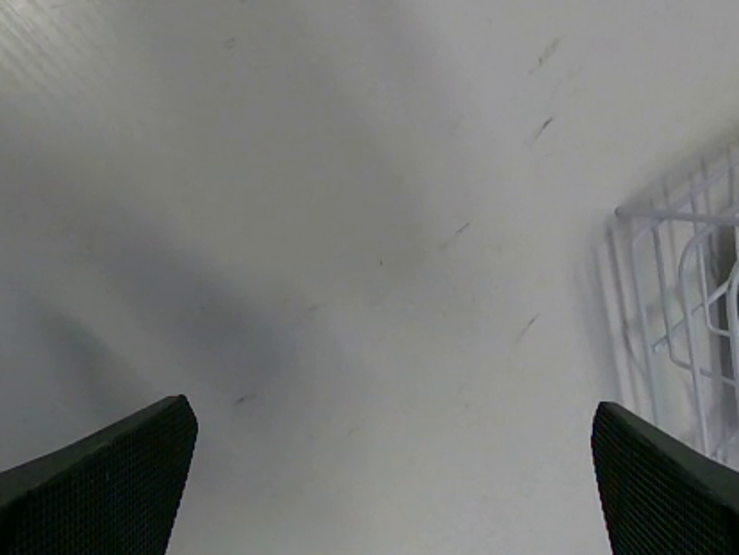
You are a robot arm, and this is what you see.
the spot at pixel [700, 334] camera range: 37.8 centimetres.
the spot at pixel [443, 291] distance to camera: 27.5 centimetres.
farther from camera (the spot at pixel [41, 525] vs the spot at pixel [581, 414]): The spot at pixel [581, 414].
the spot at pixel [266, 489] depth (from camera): 25.8 centimetres.
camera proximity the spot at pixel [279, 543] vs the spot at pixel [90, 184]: The spot at pixel [90, 184].
